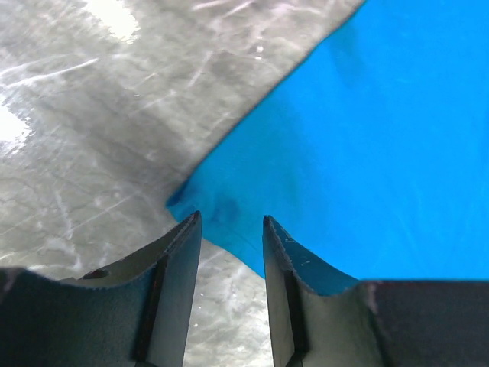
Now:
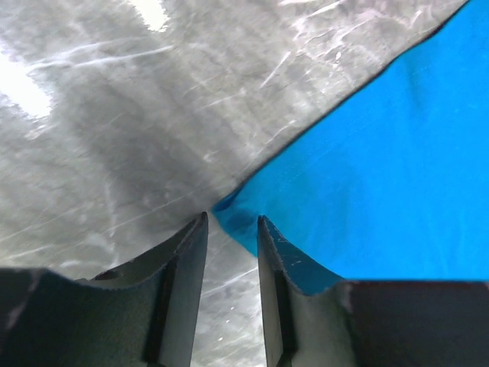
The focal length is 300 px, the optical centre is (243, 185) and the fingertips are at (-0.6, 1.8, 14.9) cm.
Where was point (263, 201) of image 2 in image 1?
[211, 191]
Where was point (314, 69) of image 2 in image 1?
[238, 64]
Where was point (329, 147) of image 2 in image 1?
[268, 133]
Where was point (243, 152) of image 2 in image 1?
[183, 147]
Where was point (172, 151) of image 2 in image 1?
[114, 154]
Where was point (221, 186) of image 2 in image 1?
[169, 182]
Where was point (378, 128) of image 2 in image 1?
[314, 110]
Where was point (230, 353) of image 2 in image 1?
[208, 338]
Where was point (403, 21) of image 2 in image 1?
[317, 10]
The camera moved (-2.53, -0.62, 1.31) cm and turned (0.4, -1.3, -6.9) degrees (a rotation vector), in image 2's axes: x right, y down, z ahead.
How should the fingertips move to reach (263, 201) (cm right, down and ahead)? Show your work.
Match in image 1: (211, 191)
Lens distortion: small
Without the rotation = (211, 191) rotated by (-0.4, 1.3, 6.9) degrees = (217, 190)
Parallax in x = 217 − 263 = -46 px
Pixels from centre = 217 − 243 = -26 px
Depth = (focal length × move right − pixels from centre × move ahead) ÷ parallax = (300 × (-2.53) − (-26) × 1.31) ÷ (-46) = (-759 − (-34.06)) ÷ (-46) = -724.94 ÷ (-46) = 15.8 cm
Right of the camera = (x − centre x) × depth ÷ focal length = (263 − 243) × 15.8 ÷ 300 = 1.1 cm
Down from the camera = (y − centre y) × depth ÷ focal length = (201 − 185) × 15.8 ÷ 300 = 0.8 cm
From the fingertips = (right, down, depth) − fingertips = (1.1, 0.8, 15.8) − (-0.6, 1.8, 14.9) = (1.7, -1.0, 0.9) cm
Between the fingers? maybe
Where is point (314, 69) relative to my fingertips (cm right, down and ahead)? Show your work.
Match in image 1: (238, 64)
Lens distortion: small
Without the rotation = (238, 64) rotated by (-0.4, 1.3, 6.9) degrees = (259, 67)
Parallax in x = 259 − 314 = -55 px
Pixels from centre = 259 − 243 = 16 px
Depth = (focal length × move right − pixels from centre × move ahead) ÷ parallax = (300 × (-2.53) − 16 × 1.31) ÷ (-55) = (-759 − 20.96) ÷ (-55) = -779.96 ÷ (-55) = 14.2 cm
Right of the camera = (x − centre x) × depth ÷ focal length = (314 − 243) × 14.2 ÷ 300 = 3.4 cm
Down from the camera = (y − centre y) × depth ÷ focal length = (69 − 185) × 14.2 ÷ 300 = -5.5 cm
From the fingertips = (right, down, depth) − fingertips = (3.4, -5.5, 14.2) − (-0.6, 1.8, 14.9) = (4.0, -7.3, -0.7) cm
Between the fingers? no
